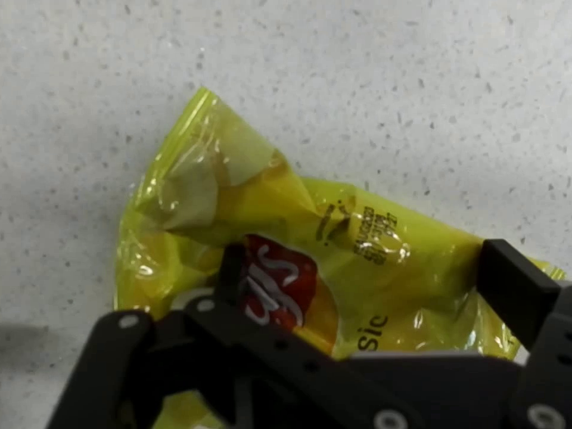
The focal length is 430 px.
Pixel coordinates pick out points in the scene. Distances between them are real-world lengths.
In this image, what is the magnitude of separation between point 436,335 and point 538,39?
111 mm

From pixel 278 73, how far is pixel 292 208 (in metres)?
0.050

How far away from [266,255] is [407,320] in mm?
55

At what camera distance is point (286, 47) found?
0.495ft

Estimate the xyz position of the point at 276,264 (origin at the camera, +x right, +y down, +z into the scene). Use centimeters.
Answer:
(-0.3, 1.7, 14.6)

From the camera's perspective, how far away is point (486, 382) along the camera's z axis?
8.6 cm

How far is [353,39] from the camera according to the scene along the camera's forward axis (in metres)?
0.151

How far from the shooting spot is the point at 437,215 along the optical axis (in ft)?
0.561

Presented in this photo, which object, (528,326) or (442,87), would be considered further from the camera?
(442,87)

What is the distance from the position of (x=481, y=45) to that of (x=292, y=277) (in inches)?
4.11

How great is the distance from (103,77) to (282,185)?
7.5 centimetres

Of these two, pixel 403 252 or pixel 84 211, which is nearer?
pixel 403 252

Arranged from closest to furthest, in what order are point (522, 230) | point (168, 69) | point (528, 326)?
point (528, 326) < point (168, 69) < point (522, 230)

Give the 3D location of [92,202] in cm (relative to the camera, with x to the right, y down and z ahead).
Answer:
(-7.4, -0.4, 16.5)

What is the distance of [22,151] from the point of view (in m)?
0.159

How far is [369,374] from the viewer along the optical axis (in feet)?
0.292

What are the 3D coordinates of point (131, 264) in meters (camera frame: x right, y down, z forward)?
(-0.051, 0.016, 0.144)

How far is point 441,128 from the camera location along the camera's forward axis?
161mm

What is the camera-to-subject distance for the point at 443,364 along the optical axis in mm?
92

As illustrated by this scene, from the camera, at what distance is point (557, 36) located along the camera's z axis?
0.500ft

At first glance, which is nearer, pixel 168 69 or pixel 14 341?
pixel 168 69

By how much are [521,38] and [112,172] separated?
154mm

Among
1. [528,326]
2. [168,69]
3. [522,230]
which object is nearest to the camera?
[528,326]
